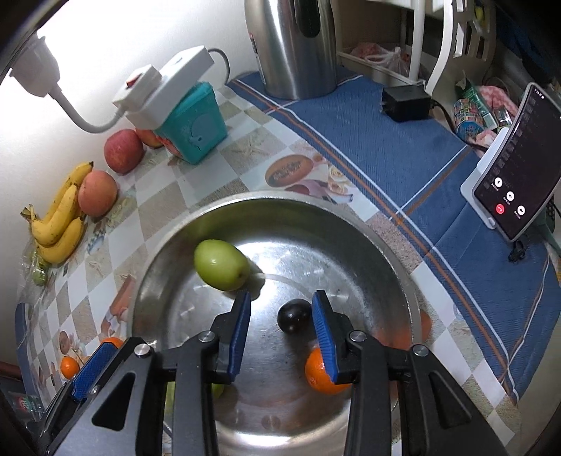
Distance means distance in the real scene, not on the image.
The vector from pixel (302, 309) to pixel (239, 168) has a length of 0.169m.
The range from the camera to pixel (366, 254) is 0.148m.
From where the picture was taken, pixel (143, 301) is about 0.161m away.
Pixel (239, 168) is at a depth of 0.232m.
